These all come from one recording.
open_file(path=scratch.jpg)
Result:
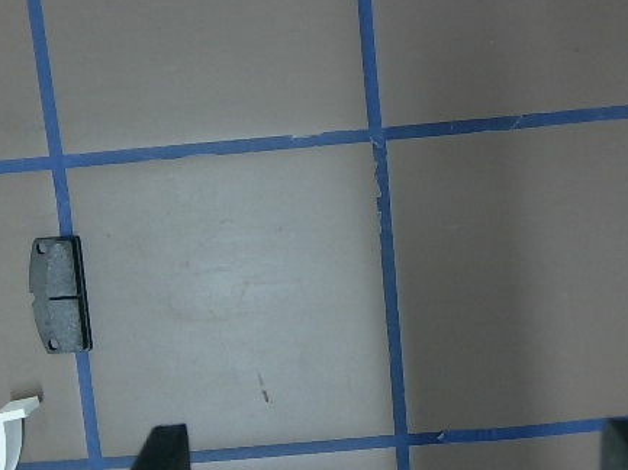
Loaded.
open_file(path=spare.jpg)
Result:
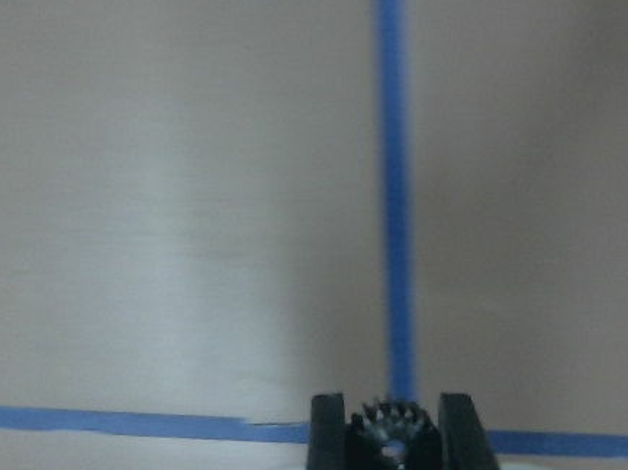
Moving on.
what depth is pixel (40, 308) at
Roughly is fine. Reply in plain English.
Pixel (40, 308) has a depth from the camera of 274 mm.
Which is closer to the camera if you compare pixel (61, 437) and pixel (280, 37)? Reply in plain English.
Comparing pixel (61, 437) and pixel (280, 37), the smaller distance from the camera belongs to pixel (280, 37).
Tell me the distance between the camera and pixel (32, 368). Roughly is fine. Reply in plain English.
From where the picture was taken, pixel (32, 368) is about 281 mm away.
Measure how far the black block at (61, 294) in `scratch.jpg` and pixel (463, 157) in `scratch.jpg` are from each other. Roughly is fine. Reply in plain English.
The estimated distance from pixel (463, 157) in `scratch.jpg` to the black block at (61, 294) in `scratch.jpg` is 320 mm.
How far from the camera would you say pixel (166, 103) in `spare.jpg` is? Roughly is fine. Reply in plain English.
From the lens, pixel (166, 103) in `spare.jpg` is about 249 mm away.
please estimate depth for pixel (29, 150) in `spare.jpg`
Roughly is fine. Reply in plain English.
Pixel (29, 150) in `spare.jpg` is at a depth of 257 mm.
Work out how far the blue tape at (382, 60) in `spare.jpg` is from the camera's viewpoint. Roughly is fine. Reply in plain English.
Relative to the camera, the blue tape at (382, 60) in `spare.jpg` sits at a depth of 238 mm.
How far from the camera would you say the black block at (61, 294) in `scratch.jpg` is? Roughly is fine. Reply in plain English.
The camera is separated from the black block at (61, 294) in `scratch.jpg` by 528 mm.
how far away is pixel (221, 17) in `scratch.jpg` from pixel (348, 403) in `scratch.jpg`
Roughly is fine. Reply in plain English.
A string stretched from pixel (348, 403) in `scratch.jpg` to pixel (221, 17) in `scratch.jpg` would measure 309 mm.
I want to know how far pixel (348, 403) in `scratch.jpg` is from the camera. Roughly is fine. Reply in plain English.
By my estimate, pixel (348, 403) in `scratch.jpg` is 541 mm from the camera.
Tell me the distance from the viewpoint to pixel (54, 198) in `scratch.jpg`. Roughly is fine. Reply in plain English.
The depth at pixel (54, 198) in `scratch.jpg` is 518 mm.
